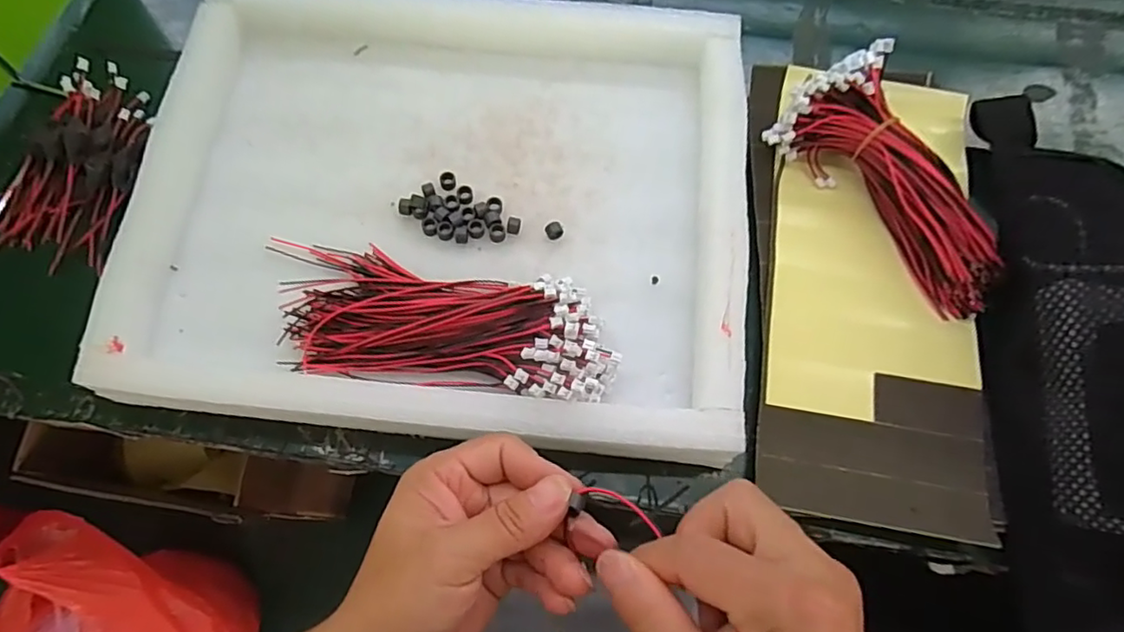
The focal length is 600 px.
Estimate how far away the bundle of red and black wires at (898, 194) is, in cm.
36.7
